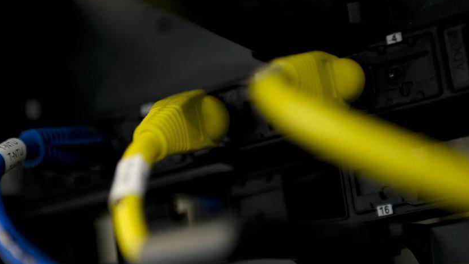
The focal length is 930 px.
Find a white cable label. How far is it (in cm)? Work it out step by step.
Position in the image: (129, 178)
Edge pixels: (111, 203), (143, 157)
Span in pixels = √((143 - 111)² + (203 - 157)²) = 56 px
Physical span ≈ 1.3 cm
Depth = focal length × physical span / span in pixels = 930 × 1.3 / 56 = 21.6 cm
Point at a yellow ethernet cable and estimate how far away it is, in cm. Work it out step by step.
Position in the image: (154, 147)
Edge pixels: (116, 237), (202, 90)
Span in pixels = √((202 - 116)² + (237 - 90)²) = 170 px
Physical span ≈ 4.4 cm
Depth = focal length × physical span / span in pixels = 930 × 4.4 / 170 = 24.1 cm
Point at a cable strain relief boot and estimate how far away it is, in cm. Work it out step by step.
Position in the image: (323, 75)
Edge pixels: (272, 62), (364, 85)
Span in pixels = √((364 - 272)² + (85 - 62)²) = 95 px
Physical span ≈ 2.7 cm
Depth = focal length × physical span / span in pixels = 930 × 2.7 / 95 = 26.4 cm
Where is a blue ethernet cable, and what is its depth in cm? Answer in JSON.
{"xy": [33, 257], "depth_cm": 22.8}
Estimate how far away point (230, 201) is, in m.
0.309
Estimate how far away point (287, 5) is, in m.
0.252
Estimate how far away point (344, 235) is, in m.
0.238
